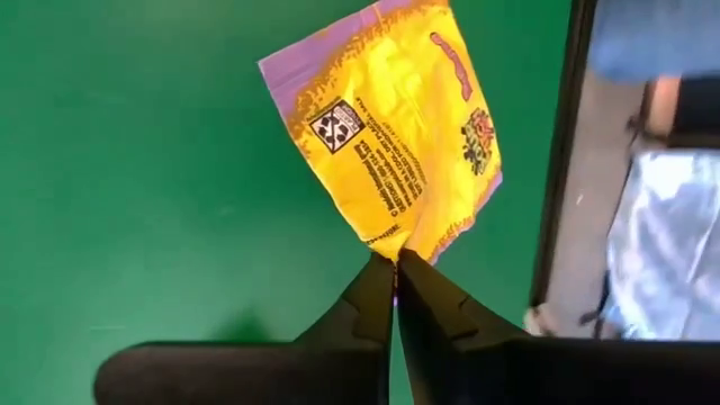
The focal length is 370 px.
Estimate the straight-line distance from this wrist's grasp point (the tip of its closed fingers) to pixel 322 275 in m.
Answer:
0.049

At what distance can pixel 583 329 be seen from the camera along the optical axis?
232 mm

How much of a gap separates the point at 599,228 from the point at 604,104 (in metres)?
0.072

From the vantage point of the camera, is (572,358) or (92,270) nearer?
(572,358)

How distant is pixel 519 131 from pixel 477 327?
134 millimetres

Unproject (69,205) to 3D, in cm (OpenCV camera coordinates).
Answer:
(-8.8, 0.0, 10.9)

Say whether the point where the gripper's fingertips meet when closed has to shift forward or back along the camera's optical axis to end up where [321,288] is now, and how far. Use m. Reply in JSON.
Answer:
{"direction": "forward", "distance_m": 0.041}

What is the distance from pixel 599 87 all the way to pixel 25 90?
228mm

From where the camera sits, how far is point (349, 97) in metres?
0.105

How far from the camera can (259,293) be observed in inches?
5.53

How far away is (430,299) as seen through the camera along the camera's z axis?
0.073 metres

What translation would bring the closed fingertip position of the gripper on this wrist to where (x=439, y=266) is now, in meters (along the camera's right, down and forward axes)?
(0.026, 0.010, 0.064)

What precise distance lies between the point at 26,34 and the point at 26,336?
0.295 ft

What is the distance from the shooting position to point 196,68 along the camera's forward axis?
11.2cm

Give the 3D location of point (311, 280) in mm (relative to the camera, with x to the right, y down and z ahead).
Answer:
(-21, 31, 148)

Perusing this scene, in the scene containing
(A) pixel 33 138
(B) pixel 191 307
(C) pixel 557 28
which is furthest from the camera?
(C) pixel 557 28

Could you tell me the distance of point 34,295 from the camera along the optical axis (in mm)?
111

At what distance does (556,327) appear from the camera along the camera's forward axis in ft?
0.706

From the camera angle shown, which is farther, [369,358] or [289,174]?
[289,174]

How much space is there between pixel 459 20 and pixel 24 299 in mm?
177

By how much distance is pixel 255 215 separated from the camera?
132 mm

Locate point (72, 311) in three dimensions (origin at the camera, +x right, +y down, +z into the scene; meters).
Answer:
(-0.094, 0.034, 0.116)

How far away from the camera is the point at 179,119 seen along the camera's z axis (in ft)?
0.374

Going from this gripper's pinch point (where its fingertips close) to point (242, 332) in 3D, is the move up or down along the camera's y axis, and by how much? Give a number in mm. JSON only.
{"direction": "down", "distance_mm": 31}

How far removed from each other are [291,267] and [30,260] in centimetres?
8.0

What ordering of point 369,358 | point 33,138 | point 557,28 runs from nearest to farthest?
point 369,358
point 33,138
point 557,28
